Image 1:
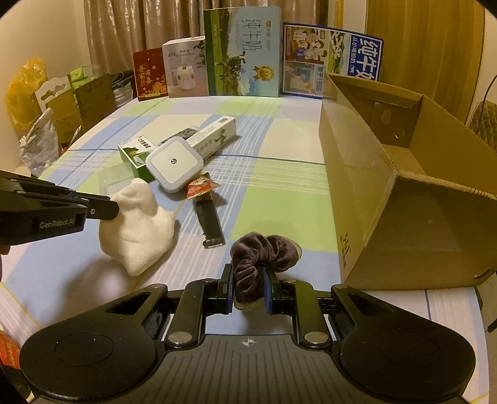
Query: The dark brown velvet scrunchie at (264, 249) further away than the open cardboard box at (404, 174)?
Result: yes
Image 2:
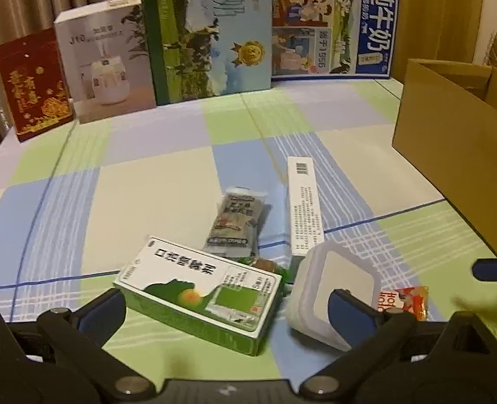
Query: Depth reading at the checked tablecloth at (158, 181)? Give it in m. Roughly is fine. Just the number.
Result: 0.36
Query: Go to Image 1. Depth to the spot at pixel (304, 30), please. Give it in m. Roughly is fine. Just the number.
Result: 0.47
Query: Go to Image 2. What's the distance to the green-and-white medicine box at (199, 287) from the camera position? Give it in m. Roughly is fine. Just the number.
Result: 0.22
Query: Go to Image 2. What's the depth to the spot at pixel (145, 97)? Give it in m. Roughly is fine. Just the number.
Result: 0.49
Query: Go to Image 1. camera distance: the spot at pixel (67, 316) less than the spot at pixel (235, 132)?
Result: yes
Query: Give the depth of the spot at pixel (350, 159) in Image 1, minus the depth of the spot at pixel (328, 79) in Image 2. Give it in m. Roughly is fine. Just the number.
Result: -0.40
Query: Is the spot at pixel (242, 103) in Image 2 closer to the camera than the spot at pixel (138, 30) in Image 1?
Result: yes
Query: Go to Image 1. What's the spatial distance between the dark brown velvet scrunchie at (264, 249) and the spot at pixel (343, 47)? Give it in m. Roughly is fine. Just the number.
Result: 0.63
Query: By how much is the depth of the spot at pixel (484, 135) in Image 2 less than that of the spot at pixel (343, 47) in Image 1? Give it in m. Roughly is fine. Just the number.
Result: 0.21
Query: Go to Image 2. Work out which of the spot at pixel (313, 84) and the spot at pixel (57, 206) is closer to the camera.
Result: spot at pixel (57, 206)
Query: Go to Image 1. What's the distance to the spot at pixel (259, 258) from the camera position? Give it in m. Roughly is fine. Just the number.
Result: 0.14
